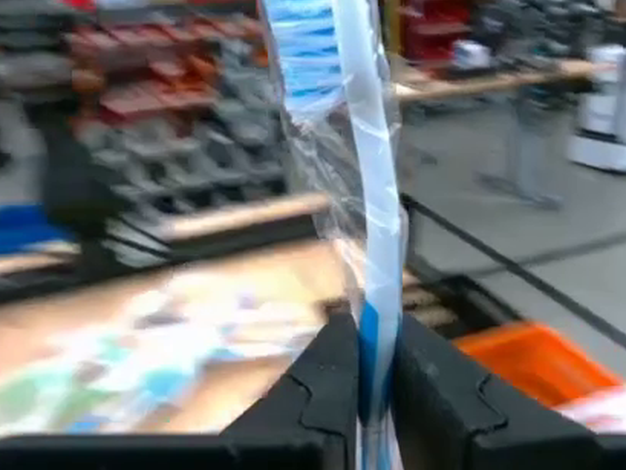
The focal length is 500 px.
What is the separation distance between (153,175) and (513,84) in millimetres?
1827

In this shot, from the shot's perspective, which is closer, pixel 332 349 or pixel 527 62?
pixel 332 349

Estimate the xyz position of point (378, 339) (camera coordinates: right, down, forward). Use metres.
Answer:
(0.012, 0.018, 0.087)

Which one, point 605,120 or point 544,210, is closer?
point 544,210

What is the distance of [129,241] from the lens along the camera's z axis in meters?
0.68

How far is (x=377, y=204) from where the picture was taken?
0.284 feet

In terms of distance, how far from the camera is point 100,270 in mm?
639

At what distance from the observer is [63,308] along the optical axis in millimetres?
596

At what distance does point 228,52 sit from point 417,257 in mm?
1794

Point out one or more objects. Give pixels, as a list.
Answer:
- toothbrush [355, 199]

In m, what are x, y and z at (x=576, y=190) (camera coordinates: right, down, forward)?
(1.664, -0.280, 3.096)

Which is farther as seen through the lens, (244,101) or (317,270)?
(244,101)

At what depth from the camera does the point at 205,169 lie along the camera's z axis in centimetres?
226.4

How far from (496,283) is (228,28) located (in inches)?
62.98

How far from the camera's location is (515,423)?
0.06m

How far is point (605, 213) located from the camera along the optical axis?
9.023ft

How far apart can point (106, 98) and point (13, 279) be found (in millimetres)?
1716

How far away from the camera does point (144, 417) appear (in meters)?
0.42
